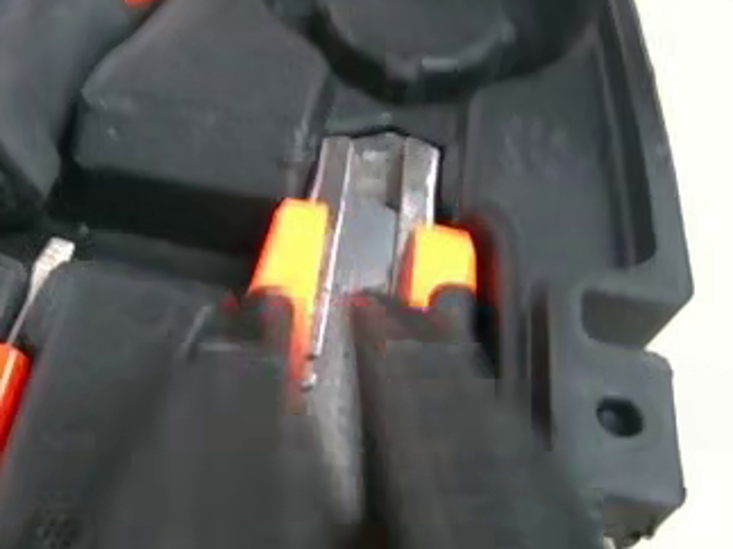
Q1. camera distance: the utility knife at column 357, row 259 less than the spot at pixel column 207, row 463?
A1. nope

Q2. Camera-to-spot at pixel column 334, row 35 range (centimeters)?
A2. around 15.0 cm

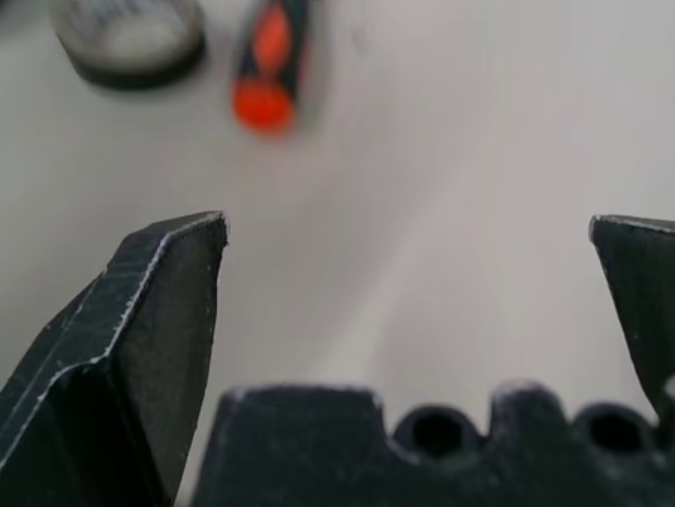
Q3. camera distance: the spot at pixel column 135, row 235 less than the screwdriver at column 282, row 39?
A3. yep

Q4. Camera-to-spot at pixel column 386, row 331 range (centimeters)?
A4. around 17.4 cm

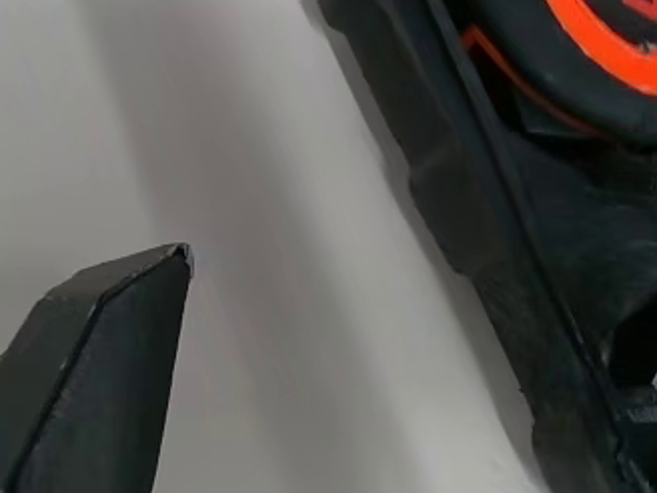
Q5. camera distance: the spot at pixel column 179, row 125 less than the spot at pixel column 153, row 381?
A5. nope

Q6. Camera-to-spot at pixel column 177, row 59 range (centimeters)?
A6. around 13.2 cm

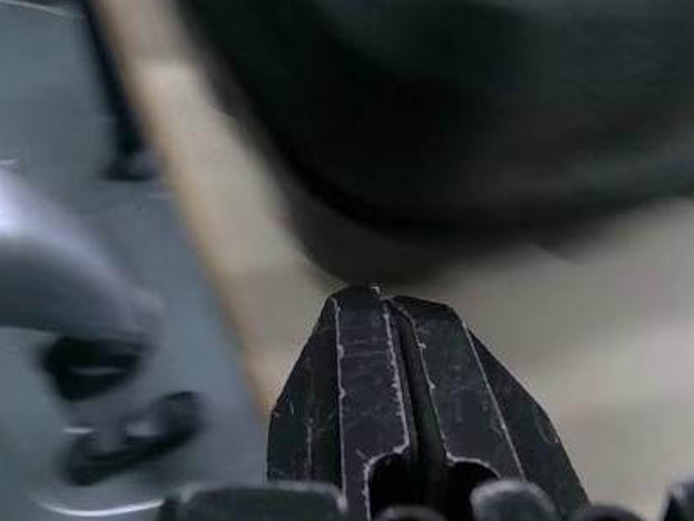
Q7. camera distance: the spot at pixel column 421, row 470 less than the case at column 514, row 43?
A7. yep

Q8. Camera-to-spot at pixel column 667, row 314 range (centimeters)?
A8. around 15.7 cm

